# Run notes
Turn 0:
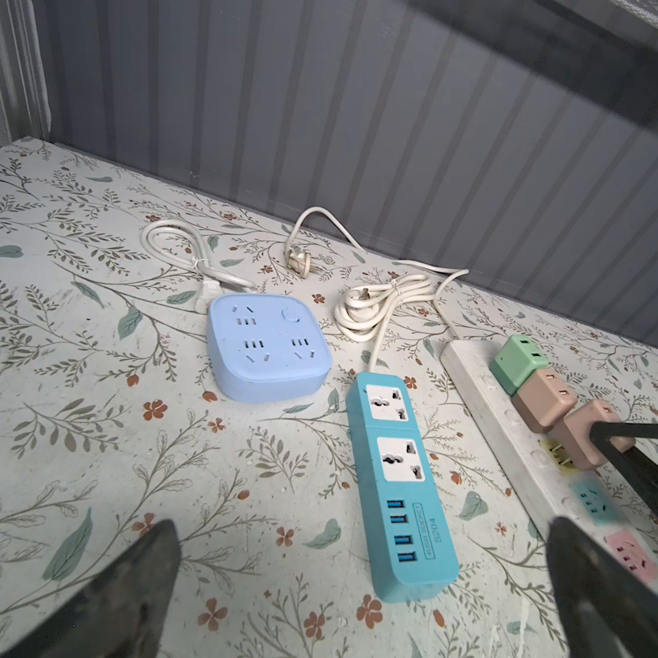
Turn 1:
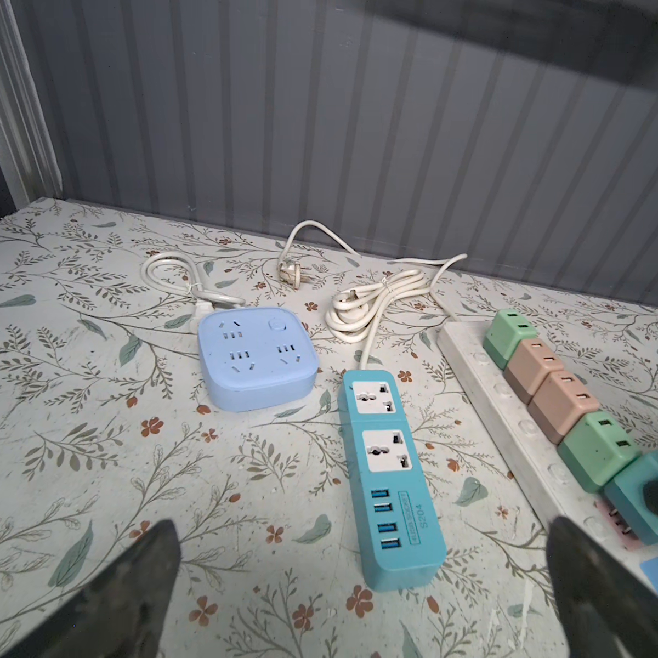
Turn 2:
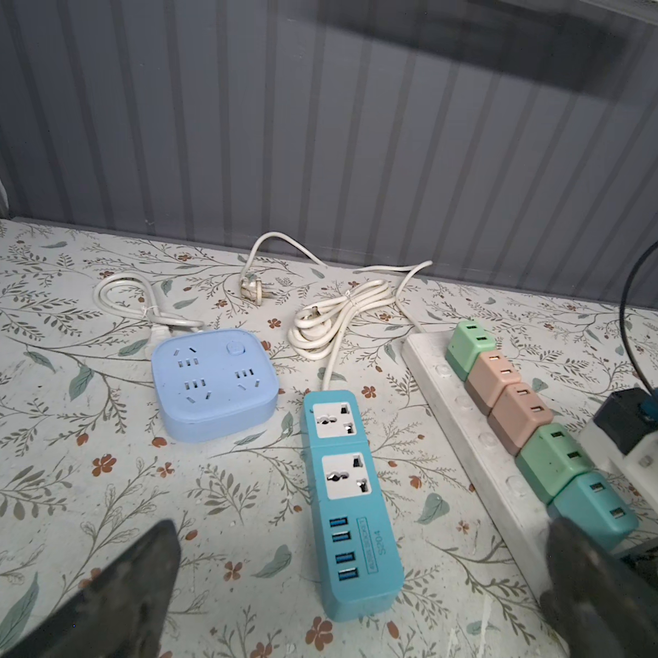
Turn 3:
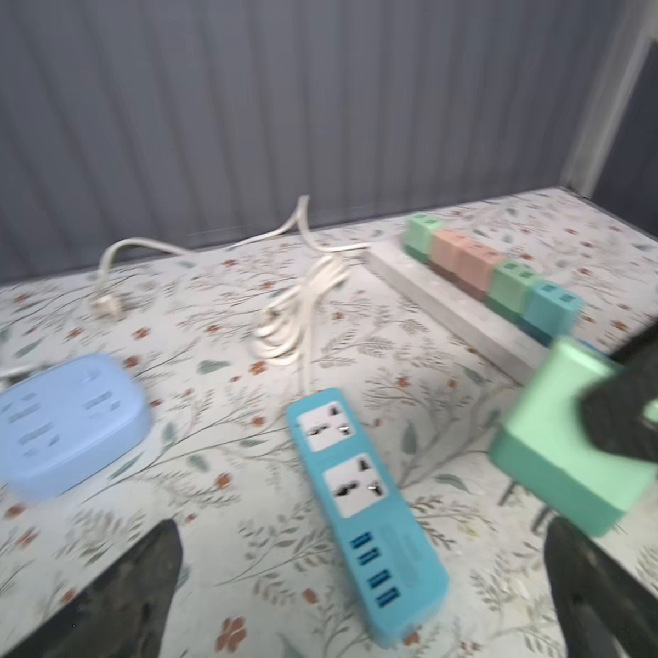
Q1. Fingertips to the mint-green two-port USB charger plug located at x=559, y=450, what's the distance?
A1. 6.7 centimetres

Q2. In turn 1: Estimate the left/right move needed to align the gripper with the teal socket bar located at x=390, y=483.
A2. 2.2 centimetres right

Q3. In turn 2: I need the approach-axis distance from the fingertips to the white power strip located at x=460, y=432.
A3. 20.5 centimetres

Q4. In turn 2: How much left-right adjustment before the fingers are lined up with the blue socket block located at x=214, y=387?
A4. 12.3 centimetres left

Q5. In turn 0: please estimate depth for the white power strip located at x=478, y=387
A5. 38.0 centimetres

